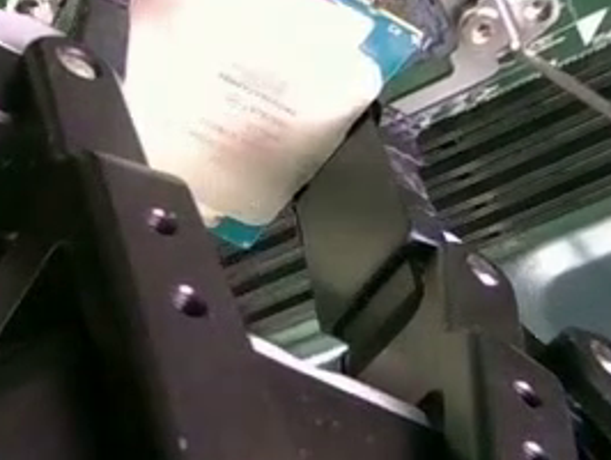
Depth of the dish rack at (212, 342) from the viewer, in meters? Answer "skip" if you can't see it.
skip

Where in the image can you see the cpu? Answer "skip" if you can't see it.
(267, 65)

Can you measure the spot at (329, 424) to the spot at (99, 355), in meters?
0.024

